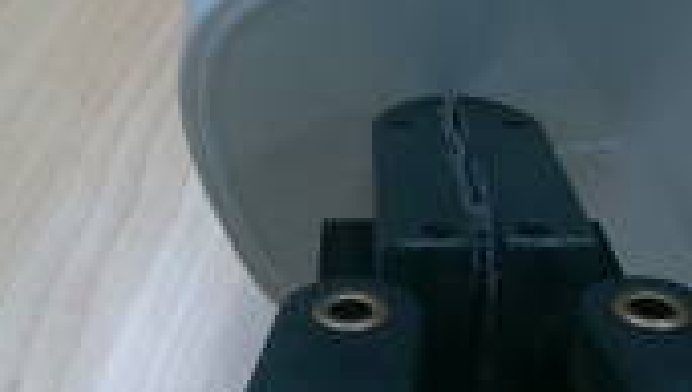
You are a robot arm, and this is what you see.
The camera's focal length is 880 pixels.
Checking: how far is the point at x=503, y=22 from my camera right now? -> The scene depth at the point at x=503, y=22 is 4.6 inches.
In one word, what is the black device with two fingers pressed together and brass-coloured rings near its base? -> Gripper
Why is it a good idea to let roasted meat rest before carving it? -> Resting lets the juices settle back through the meat, so less is lost when it is cut.
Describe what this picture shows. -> A closed black gripper is positioned over a translucent greyish plastic item with a rounded rim, resting on a light wood-grain surface.
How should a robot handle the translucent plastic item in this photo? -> Grip it gently by its rim so that the plastic doesn't bend or crack.
